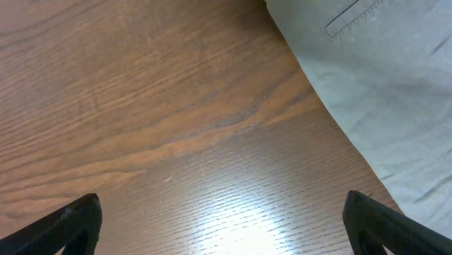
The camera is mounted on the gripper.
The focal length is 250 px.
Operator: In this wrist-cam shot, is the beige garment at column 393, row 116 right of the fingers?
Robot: yes
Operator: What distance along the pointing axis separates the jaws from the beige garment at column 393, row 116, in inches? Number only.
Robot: 4.8
